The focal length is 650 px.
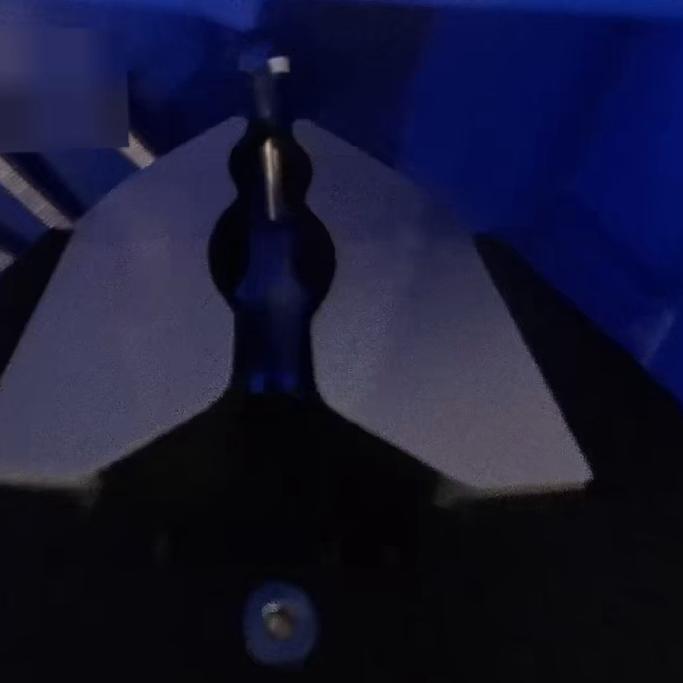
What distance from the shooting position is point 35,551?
0.205 ft

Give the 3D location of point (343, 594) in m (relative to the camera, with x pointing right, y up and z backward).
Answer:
(-0.001, -0.019, -0.059)

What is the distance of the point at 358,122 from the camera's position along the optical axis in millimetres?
146

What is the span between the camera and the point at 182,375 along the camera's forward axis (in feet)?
0.248

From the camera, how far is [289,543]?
0.541ft

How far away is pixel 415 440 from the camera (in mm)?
73

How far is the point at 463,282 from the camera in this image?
91mm

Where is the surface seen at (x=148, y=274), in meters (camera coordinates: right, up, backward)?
(-0.027, 0.010, -0.086)

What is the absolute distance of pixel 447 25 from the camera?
13.3 cm

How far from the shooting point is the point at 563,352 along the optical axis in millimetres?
84

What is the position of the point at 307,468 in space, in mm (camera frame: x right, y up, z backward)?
(-10, -29, -179)

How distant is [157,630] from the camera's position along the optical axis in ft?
0.181
